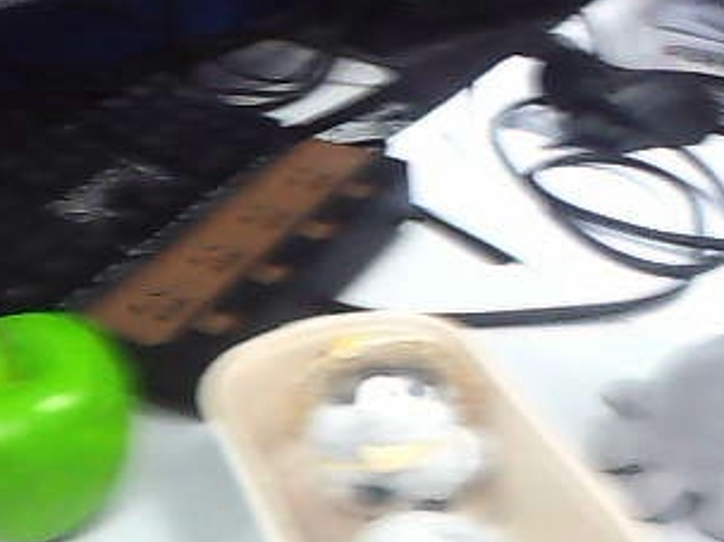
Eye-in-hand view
Say whether the point at column 192, row 75 sits closer to the lens than the light grey plush octopus near column 710, row 430 does. Answer yes or no. no
Find the distance between the point at column 402, row 91 and the camera. 75.4 cm
Tell me if the point at column 87, row 361 is nearer to the camera than 80 cm. Answer yes or no. yes
What's the depth of the cream oval tray near column 610, row 528 in this frame? 35.9 cm
Less than 85 cm between the lens and the point at column 283, row 383? Answer yes or no. yes
Less than 90 cm from the camera: is that where the point at column 431, row 430 is? Answer yes or no. yes
Please estimate how far the light grey plush octopus near column 710, row 430 lies from the cream oval tray near column 610, row 528. 7.7 cm
